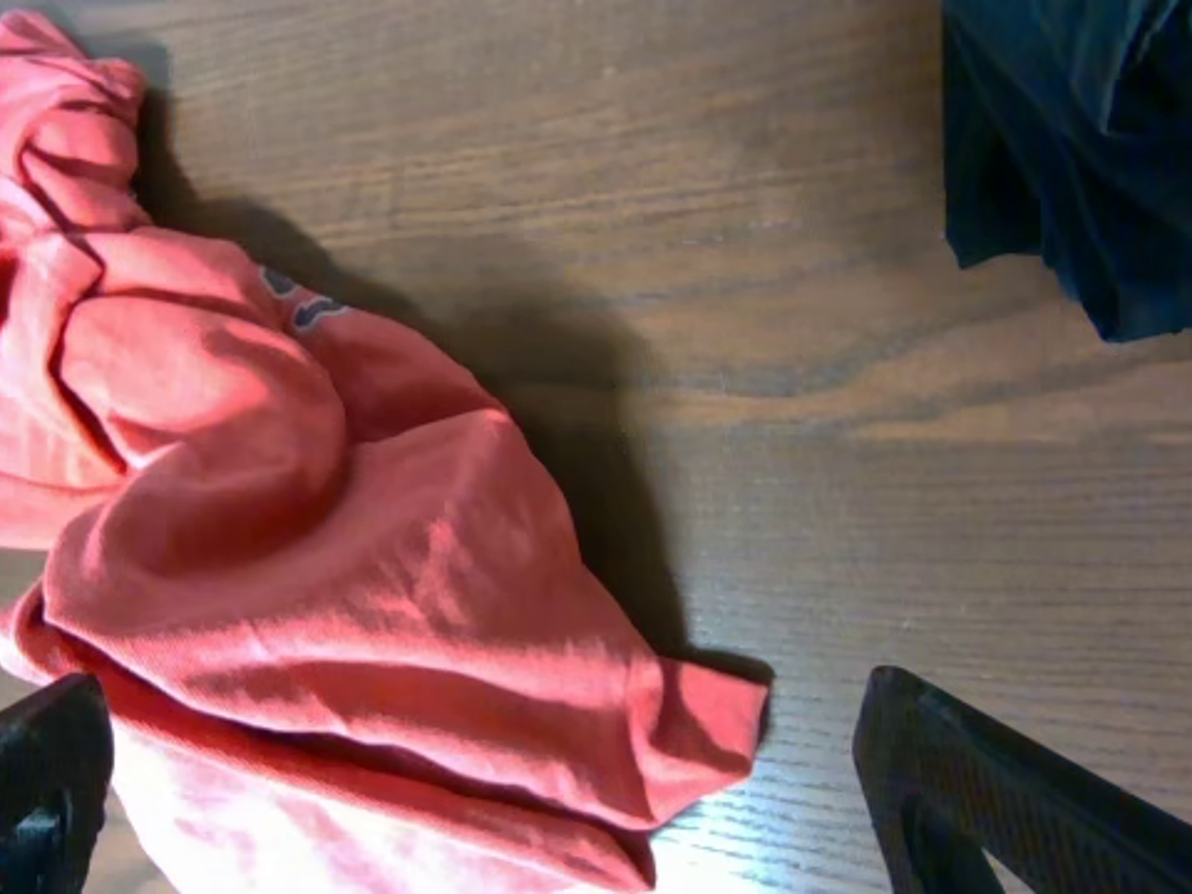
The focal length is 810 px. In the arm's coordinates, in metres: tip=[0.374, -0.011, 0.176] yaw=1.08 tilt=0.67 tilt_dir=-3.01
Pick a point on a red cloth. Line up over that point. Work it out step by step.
Red cloth: at (410, 723)
Spot straight below the gripper: (717, 602)
Gap right in the picture ≈ -0.069 m
Gap up in the picture ≈ -0.028 m
Picture right, in the arm's axes = (cos(yaw), sin(yaw)) = (cos(1.08), sin(1.08)) = (0.471, 0.882)
Picture up, in the arm's axes = (-sin(yaw), cos(yaw)) = (-0.882, 0.471)
Move = gap right · picture right + gap up · picture up = -0.069 · (0.471, 0.882) + (-0.028) · (-0.882, 0.471) = (-0.008, -0.074) m
Goal = tip + move = (0.374, -0.011) + (-0.008, -0.074) = (0.366, -0.085) m
Distance to move = √((-0.008)² + (-0.074)²) = 0.074 m
Lined up before the move (within 0.02 m)? 0.074 ≥ 0.02, so no
